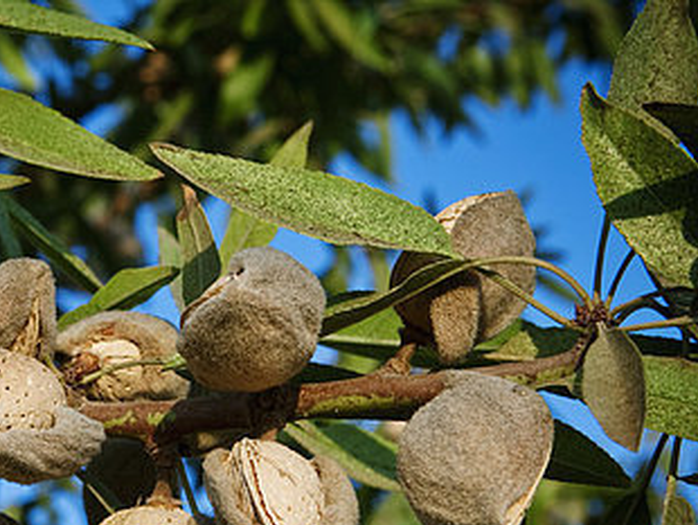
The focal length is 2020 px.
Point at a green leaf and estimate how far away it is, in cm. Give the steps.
Pixel: (311, 201)
Edge pixels: (151, 149), (449, 242)
Apparent span = sqrt((449 - 151)^2 + (242 - 149)^2) = 312 px
True span ≈ 6.4 cm
Depth = focal length * true span / apparent span = 2020 * 6.4 / 312 = 41.4 cm
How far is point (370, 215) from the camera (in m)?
0.417
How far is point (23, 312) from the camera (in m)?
0.436
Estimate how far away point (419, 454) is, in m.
0.390
